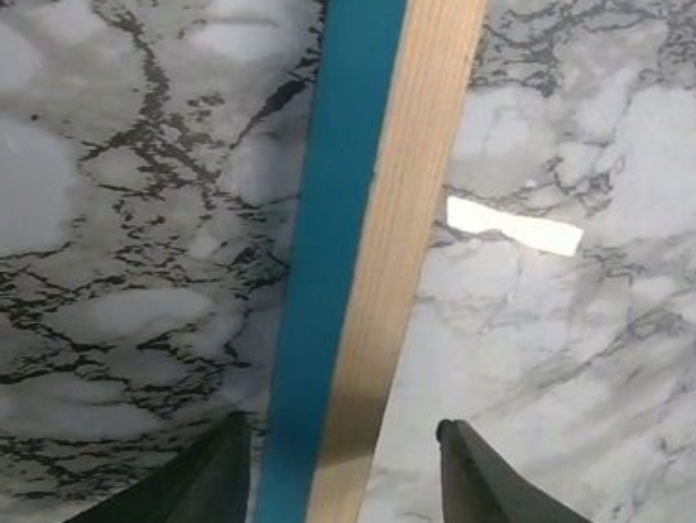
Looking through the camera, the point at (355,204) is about 4.7 inches away.
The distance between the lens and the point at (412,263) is 5.1 inches.
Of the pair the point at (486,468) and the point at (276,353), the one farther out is the point at (276,353).
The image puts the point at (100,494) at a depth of 5.4 inches.
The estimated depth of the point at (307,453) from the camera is 5.5 inches.
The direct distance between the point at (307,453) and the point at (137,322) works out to 1.6 inches.
